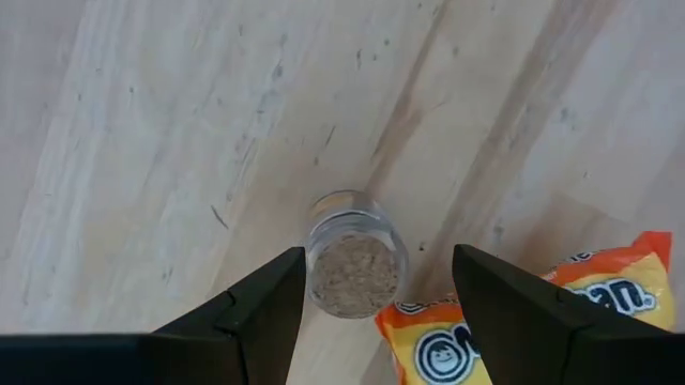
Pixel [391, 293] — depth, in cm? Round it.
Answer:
That's 12cm.
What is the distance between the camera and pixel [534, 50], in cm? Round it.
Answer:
About 16cm.
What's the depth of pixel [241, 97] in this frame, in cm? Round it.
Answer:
I'd say 16cm.
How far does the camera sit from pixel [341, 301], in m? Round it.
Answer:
0.12m.
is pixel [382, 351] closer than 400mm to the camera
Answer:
yes
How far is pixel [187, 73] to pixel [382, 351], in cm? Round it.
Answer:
Straight line: 17cm.
